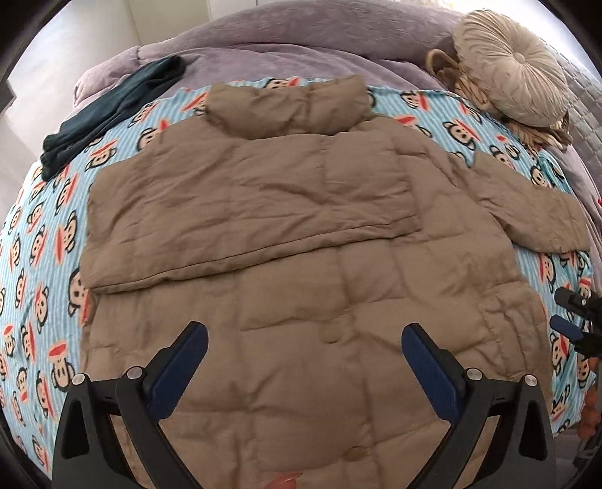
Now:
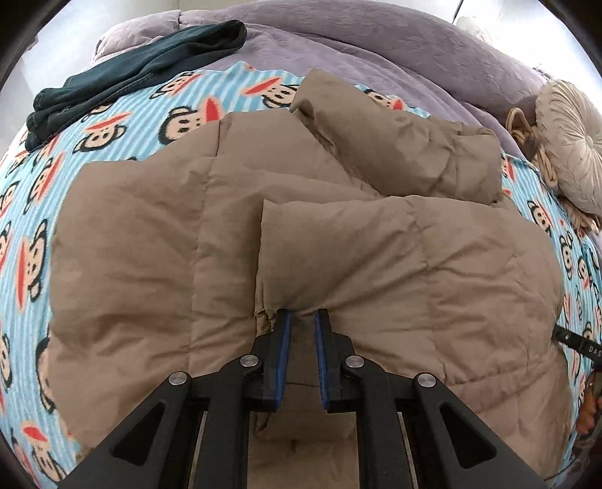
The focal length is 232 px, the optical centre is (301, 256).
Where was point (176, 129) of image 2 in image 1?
[145, 143]
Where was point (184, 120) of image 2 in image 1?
[150, 136]
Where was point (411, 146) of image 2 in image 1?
[264, 107]
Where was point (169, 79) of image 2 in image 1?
[137, 112]
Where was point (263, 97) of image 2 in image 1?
[195, 109]
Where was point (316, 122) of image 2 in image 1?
[211, 115]
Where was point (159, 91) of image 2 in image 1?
[132, 121]
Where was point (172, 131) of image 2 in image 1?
[143, 144]
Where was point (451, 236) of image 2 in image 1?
[280, 146]
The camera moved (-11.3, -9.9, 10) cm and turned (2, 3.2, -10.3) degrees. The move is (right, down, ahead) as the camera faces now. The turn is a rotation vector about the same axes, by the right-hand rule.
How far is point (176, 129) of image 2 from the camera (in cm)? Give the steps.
In image 1: (145, 143)
Lens distortion: too large to triangulate
Estimated depth ≈ 17.5 cm
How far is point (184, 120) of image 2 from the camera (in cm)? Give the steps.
In image 1: (150, 136)
Lens distortion: too large to triangulate
Estimated depth ≈ 18.1 cm
